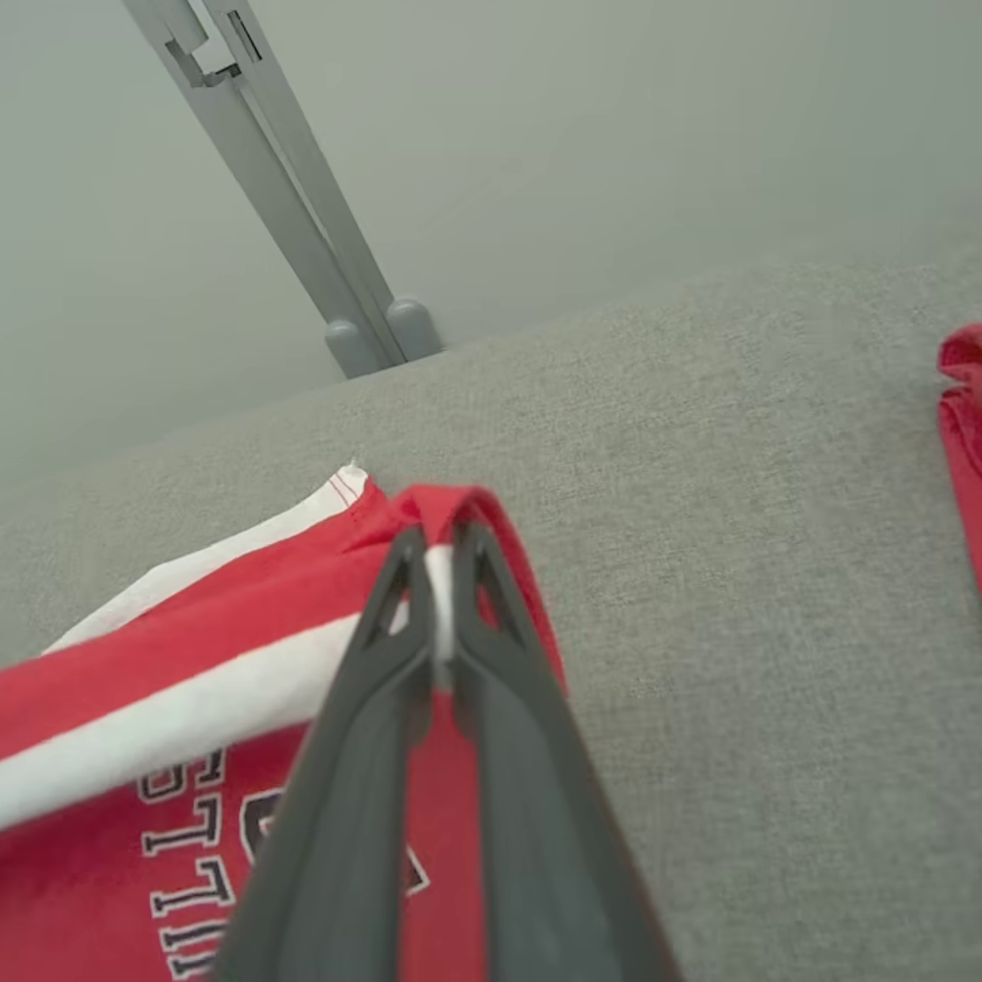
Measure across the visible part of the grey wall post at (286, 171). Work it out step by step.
Actual size: about 7.6 cm
Edge pixels: (246, 196), (321, 152)
Size in pixels = sqrt((321 - 246)^2 + (196 - 152)^2) = 87 px
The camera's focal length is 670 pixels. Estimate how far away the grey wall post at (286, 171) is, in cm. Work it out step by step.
Distance from the camera = focal length * actual size / size in pixels = 670 * 7.6 / 87 = 58.5 cm
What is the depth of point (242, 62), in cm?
49.7
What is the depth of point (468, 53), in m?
0.484
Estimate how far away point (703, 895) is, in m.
0.166
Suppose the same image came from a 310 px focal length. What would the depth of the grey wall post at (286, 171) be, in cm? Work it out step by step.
Distance from the camera = focal length * actual size / size in pixels = 310 * 7.6 / 87 = 27.1 cm
